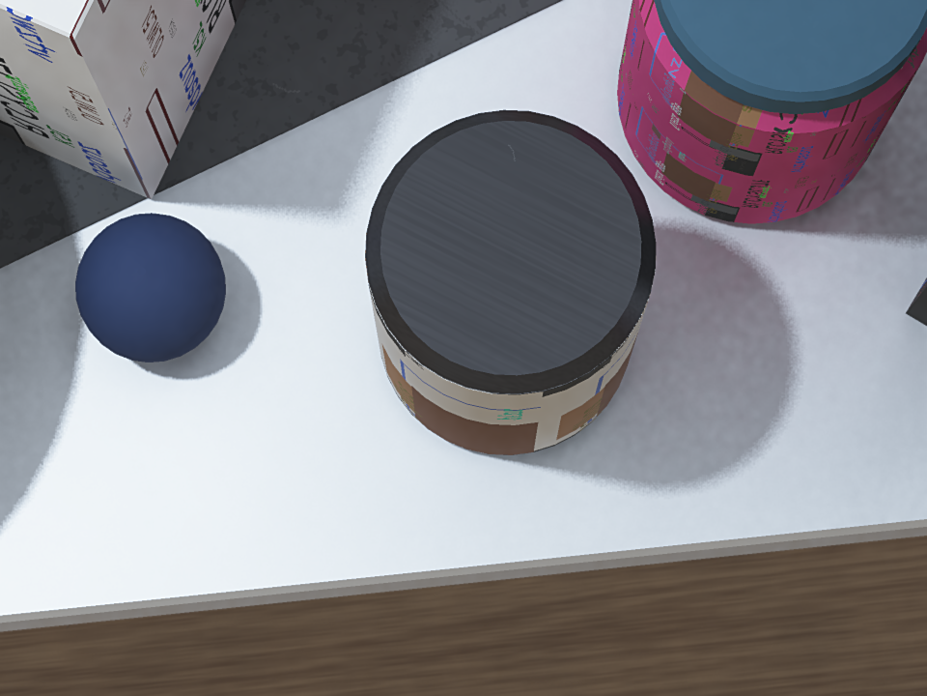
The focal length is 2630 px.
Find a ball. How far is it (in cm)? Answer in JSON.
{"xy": [150, 287], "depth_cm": 73.0}
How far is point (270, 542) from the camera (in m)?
0.759
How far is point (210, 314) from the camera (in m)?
0.743
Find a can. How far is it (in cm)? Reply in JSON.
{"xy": [509, 278], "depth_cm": 66.1}
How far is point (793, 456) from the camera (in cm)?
76.4
